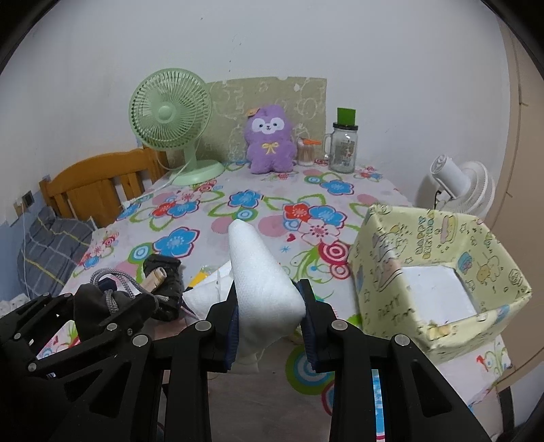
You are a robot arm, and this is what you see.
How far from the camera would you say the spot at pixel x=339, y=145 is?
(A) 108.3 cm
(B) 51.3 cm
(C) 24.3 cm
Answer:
(B) 51.3 cm
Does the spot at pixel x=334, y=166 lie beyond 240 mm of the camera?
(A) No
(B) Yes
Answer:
(B) Yes
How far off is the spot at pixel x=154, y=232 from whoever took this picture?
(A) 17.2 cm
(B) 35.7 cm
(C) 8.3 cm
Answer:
(B) 35.7 cm
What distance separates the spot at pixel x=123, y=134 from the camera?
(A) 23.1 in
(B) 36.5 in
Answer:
(A) 23.1 in
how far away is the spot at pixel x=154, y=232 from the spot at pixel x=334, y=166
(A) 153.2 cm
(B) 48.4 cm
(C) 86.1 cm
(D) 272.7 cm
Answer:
(B) 48.4 cm
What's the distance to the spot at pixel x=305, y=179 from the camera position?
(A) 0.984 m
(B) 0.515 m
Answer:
(B) 0.515 m
